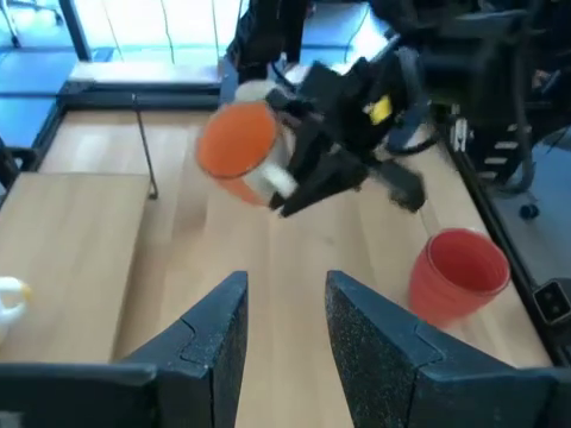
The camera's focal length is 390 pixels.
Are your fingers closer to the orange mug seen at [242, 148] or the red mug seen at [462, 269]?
It would be the orange mug.
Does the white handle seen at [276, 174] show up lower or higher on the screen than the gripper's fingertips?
The white handle seen at [276, 174] is higher in the image.
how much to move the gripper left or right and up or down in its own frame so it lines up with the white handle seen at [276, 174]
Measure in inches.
Shift 0.5 inches right and 1.1 inches down.
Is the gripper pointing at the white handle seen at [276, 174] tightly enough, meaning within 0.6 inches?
No.
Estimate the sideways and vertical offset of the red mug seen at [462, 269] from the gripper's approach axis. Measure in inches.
It's 9.6 inches right and 6.3 inches down.
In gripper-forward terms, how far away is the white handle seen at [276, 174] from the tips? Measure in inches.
About 10.0 inches, forward only.
